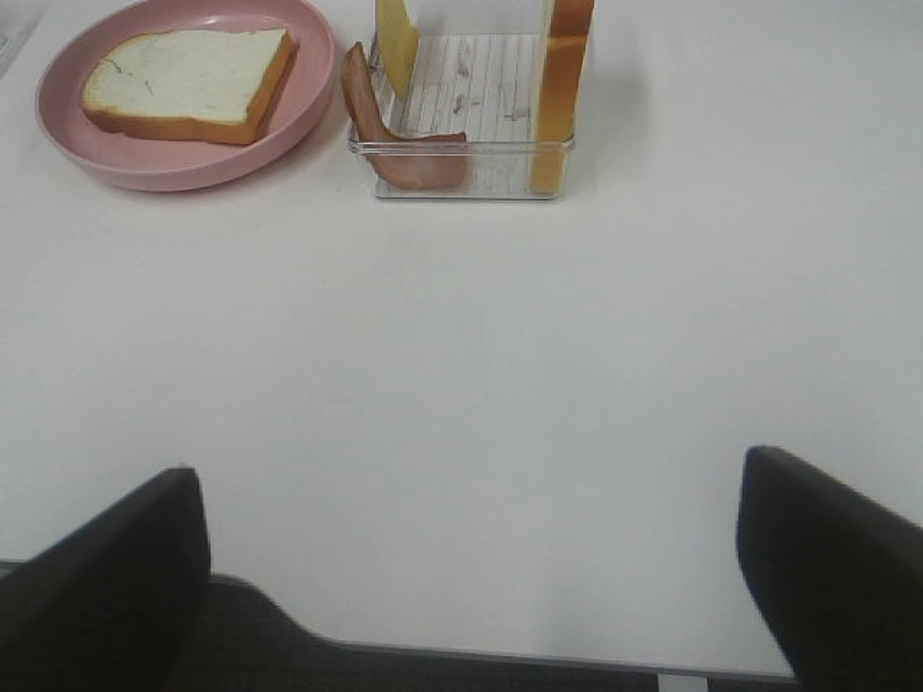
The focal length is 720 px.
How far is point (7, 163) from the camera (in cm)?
49.4
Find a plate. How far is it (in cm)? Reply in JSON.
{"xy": [126, 162], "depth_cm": 47.7}
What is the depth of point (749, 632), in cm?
30.0
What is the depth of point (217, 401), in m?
0.378
